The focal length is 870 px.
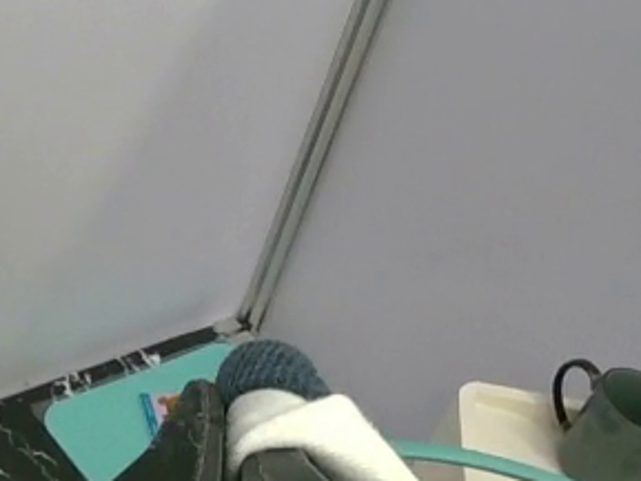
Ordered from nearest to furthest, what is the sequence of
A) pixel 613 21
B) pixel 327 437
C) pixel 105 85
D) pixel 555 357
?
pixel 327 437, pixel 105 85, pixel 613 21, pixel 555 357

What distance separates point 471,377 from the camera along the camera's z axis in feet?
3.38

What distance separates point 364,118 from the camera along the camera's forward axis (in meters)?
1.06

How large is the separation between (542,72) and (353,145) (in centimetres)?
25.5

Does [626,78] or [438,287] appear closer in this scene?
[626,78]

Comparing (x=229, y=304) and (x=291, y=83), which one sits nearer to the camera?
(x=291, y=83)

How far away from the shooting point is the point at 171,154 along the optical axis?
922 mm

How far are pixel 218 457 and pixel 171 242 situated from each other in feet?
3.02

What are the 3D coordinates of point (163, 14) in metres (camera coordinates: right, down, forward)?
(-0.146, -0.209, 0.800)

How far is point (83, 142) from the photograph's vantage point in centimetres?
81.5

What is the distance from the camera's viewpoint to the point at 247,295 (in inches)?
48.01

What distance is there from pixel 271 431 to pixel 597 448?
26.81 inches

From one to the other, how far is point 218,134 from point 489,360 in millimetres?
403

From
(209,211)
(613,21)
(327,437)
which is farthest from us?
(209,211)

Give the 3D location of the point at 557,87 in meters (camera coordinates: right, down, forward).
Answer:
(0.238, -0.154, 0.903)

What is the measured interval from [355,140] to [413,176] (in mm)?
90

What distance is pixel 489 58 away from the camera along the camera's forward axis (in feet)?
3.10

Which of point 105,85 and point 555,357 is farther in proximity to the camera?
point 555,357

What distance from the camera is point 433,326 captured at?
105.3cm

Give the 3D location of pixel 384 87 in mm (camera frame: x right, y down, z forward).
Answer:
(73, -178, 1034)

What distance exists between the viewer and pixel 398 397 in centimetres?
110.7

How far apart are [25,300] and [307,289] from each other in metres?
0.41

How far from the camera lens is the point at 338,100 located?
1.06m
